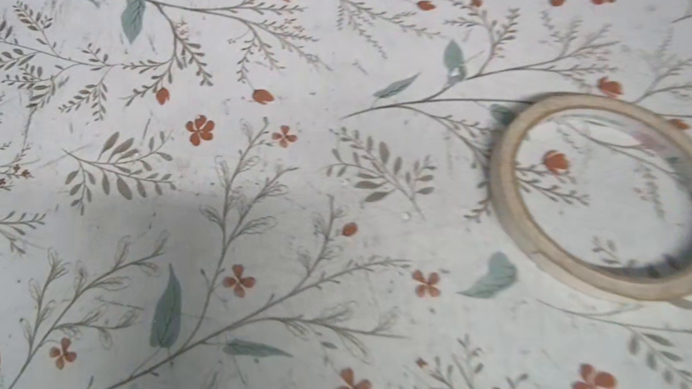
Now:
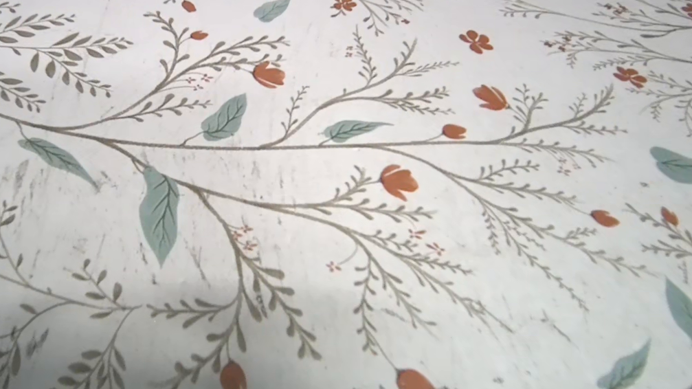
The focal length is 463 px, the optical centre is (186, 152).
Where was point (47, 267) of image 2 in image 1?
[69, 47]
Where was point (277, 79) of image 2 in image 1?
out of view
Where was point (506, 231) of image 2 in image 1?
[350, 16]
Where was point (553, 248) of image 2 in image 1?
[379, 25]
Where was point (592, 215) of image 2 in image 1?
[418, 4]
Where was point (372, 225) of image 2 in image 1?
[262, 17]
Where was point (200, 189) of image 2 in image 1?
[158, 3]
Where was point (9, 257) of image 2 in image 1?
[48, 43]
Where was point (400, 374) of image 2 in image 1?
[256, 91]
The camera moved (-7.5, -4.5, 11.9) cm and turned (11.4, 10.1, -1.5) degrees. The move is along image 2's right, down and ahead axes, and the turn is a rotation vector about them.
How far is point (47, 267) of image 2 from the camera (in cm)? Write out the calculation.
Same point in image 1: (69, 47)
Lens distortion: small, but non-square pixels can throw off triangulation
Estimated depth ~ 16.4 cm
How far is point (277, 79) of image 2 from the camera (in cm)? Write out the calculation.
Same point in image 1: out of view, so can't triangulate
Estimated depth ~ 22.4 cm
